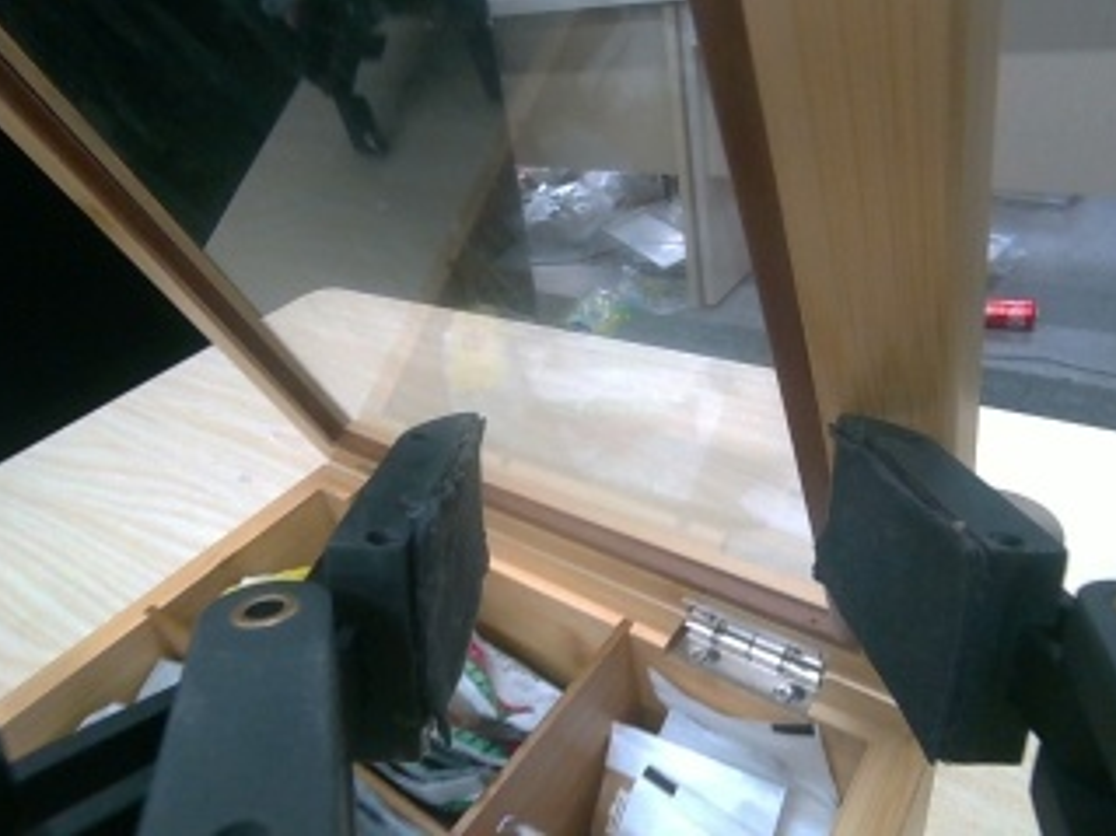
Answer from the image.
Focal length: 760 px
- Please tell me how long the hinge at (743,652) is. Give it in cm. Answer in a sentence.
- My estimate is 3.6 cm.
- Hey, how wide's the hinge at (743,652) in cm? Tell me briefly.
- 1.5 cm, roughly.
